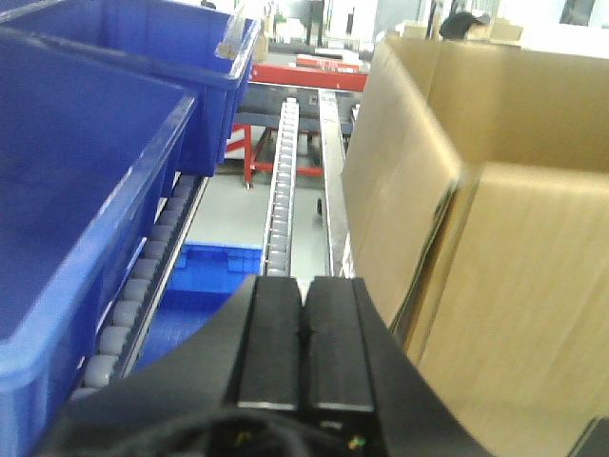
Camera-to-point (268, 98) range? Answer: 45.5 inches.
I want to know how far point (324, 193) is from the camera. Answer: 27.5 inches.
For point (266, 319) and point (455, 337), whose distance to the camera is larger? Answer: Point (455, 337).
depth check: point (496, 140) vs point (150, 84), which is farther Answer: Point (150, 84).
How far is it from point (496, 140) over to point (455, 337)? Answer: 12.5 inches.
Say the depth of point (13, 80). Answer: 22.9 inches.
